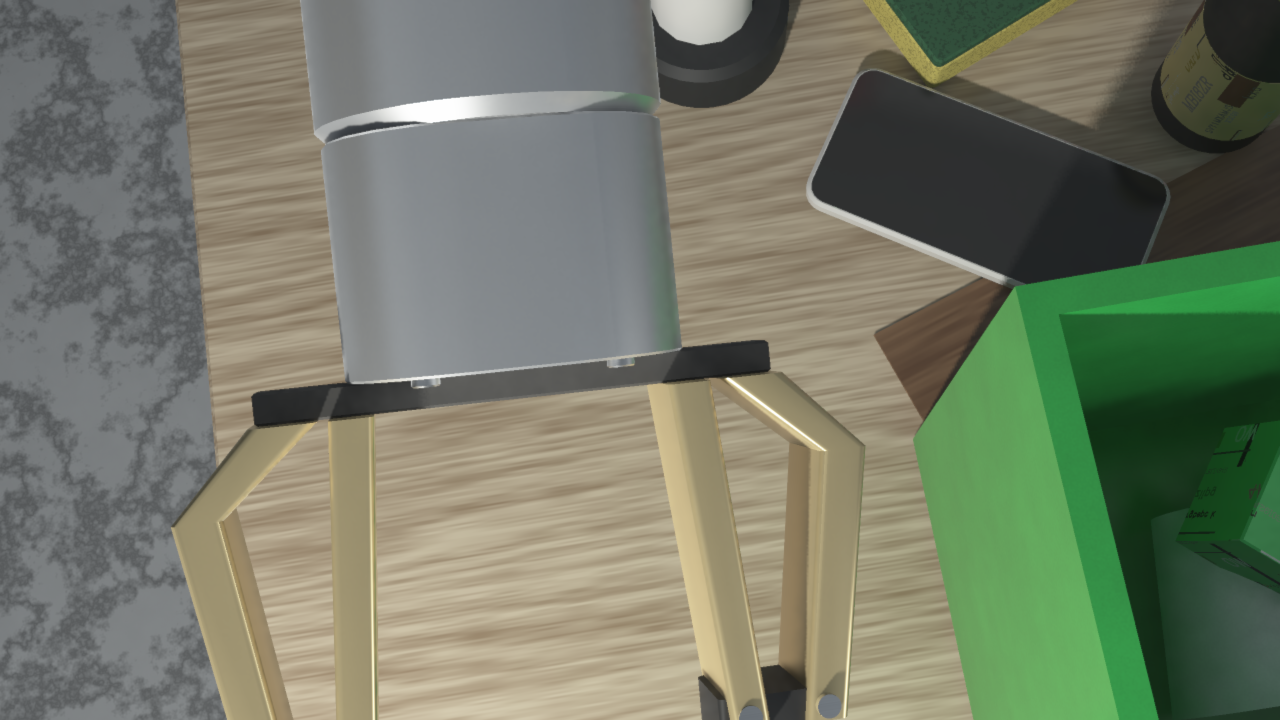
width (the phone):
0.072m
the phone actual length:
0.147m
farther item, the cup vs the phone:
The phone
